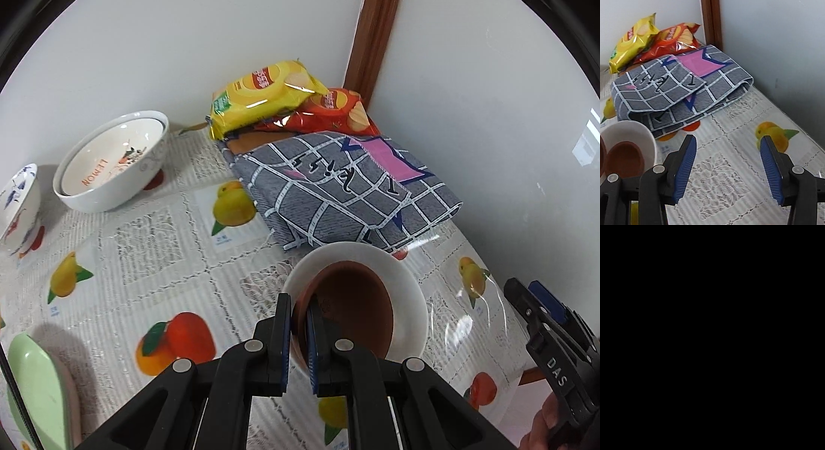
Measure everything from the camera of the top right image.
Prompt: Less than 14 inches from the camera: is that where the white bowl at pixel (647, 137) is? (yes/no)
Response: Yes

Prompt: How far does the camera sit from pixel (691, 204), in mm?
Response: 190 millimeters

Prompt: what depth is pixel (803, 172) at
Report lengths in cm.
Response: 7.0 centimeters

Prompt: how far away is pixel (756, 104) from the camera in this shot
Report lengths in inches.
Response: 11.3 inches

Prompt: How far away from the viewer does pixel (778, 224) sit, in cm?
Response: 15.7 centimeters

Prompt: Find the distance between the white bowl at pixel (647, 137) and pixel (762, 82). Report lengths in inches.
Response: 15.2 inches

